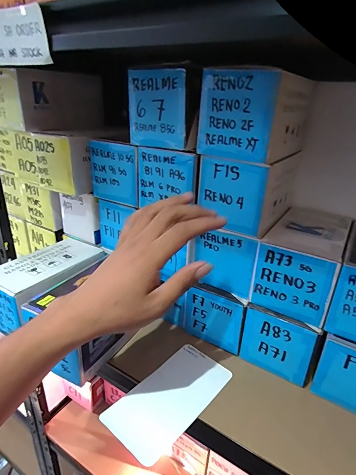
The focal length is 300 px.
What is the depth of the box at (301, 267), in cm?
44.2
